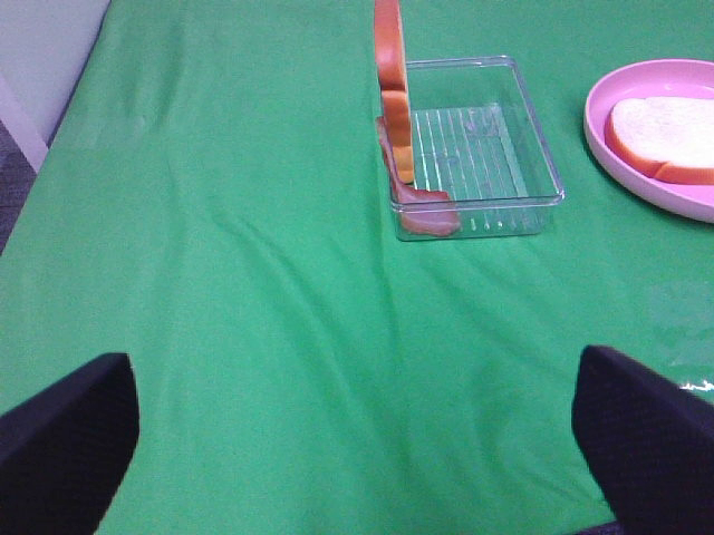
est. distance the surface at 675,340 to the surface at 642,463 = 0.344 m
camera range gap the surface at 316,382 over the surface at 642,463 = 0.283 m
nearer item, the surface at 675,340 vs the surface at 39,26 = the surface at 675,340
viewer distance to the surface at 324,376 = 0.383 m
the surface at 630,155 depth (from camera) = 0.481 m
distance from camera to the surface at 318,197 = 0.491 m
